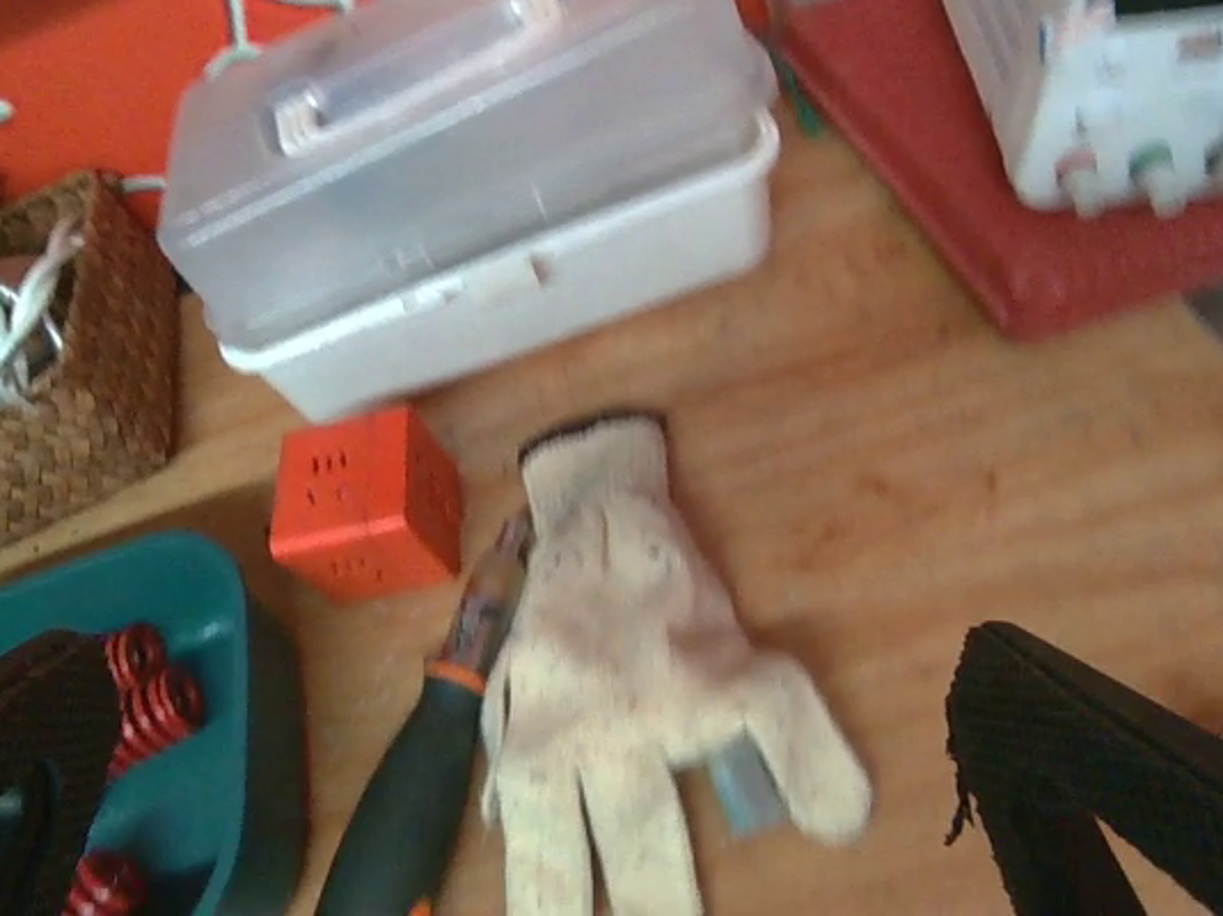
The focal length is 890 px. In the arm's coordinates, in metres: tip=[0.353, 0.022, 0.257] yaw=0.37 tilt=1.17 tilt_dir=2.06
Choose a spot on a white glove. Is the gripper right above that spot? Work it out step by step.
White glove: pixel (633, 665)
Where the gripper would land: below the image
Gap right in the image: about -0.026 m
Gap up in the image: about 0.078 m
Image right, in the arm's axes = (cos(yaw), sin(yaw)) = (cos(0.37), sin(0.37)) = (0.932, 0.362)
Image up, in the arm's axes = (-sin(yaw), cos(yaw)) = (-0.362, 0.932)
Move = gap right * image right + gap up * image up = -0.026 * (0.932, 0.362) + 0.078 * (-0.362, 0.932) = (-0.052, 0.063) m
Target = tip + move = (0.353, 0.022) + (-0.052, 0.063) = (0.301, 0.085) m
Length of the move = sqrt((-0.052)^2 + 0.063^2) = 0.082 m
Lined up (within 0.02 m)? 0.082 >= 0.02, so no
